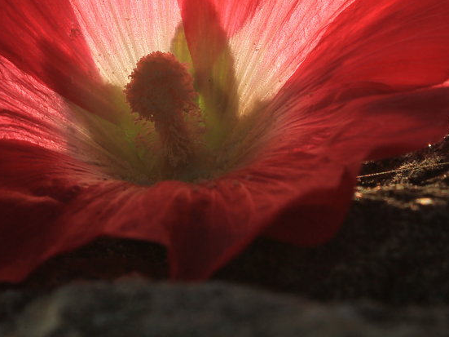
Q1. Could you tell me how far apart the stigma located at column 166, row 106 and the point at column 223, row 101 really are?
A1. 14 mm.

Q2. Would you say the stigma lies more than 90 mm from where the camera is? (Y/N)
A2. Y.

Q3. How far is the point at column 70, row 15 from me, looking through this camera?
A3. 191 mm.

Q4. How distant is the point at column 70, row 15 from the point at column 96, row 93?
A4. 11 mm.

